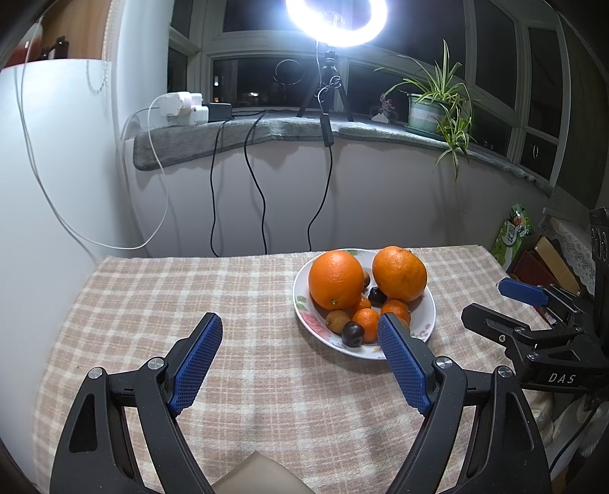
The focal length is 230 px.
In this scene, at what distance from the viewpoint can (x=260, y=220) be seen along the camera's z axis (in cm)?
53.0

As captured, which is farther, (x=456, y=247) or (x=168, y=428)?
(x=456, y=247)

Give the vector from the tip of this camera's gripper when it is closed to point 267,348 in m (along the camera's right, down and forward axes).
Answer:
(-0.036, 0.070, 0.108)

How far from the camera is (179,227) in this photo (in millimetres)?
507

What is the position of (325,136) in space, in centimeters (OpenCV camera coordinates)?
(4.7, -22.2, 40.7)

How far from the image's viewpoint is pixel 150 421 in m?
0.043

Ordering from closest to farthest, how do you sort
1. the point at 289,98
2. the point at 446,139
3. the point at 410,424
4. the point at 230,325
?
the point at 410,424 → the point at 230,325 → the point at 446,139 → the point at 289,98

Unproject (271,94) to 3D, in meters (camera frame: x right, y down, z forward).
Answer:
(-0.144, -0.804, 0.988)

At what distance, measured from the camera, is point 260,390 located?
0.652ft

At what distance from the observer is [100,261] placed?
1.081 ft

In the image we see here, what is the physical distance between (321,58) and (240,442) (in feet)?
2.307

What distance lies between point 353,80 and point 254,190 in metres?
0.948

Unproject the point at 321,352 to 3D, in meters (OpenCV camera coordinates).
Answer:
(0.023, 0.109, 0.238)

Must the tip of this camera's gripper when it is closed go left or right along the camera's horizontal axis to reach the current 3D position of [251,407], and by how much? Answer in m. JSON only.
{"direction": "left", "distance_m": 0.045}

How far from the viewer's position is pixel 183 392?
2.53 inches

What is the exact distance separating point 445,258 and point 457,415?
1.366 feet

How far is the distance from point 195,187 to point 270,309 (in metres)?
0.334

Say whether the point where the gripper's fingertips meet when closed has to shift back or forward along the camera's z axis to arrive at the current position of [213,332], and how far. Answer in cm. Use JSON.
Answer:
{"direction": "back", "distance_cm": 2.8}

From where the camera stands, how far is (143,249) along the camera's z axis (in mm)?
518

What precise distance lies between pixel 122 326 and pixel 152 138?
0.365m

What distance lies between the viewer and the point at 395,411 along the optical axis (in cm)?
17.6

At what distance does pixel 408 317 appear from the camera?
23.8 centimetres

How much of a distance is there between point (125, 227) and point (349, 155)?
0.535 m

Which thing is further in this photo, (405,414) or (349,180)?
(349,180)

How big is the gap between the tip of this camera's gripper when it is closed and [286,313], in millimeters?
156

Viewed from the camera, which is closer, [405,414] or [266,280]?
[405,414]

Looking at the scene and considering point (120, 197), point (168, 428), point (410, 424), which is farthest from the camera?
point (120, 197)
